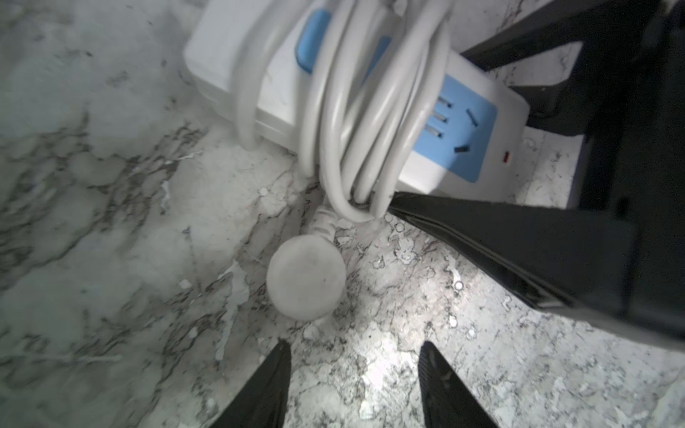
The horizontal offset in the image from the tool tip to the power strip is 1.7 inches right.
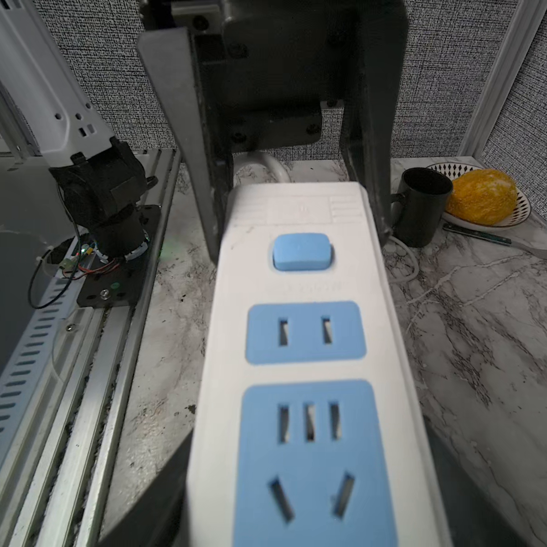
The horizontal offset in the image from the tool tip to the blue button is 0.2 inches left.
